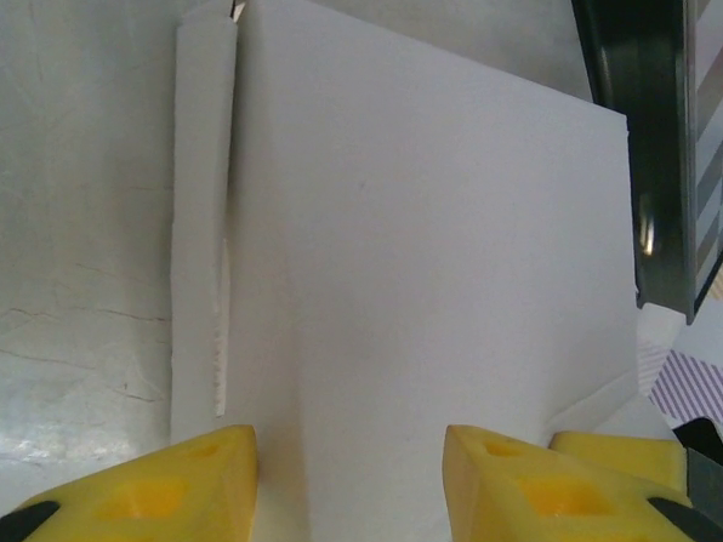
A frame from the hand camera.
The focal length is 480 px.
### Estimate depth: the paper box at pixel column 427, row 257. Tell me briefly.
Roughly 119mm from the viewpoint.

### hey which is further back, the surface at column 130, row 97 or the surface at column 231, row 538
Answer in a sentence.
The surface at column 130, row 97 is further away.

### depth from camera for the surface at column 13, row 298
Tell me briefly.
Around 99mm.

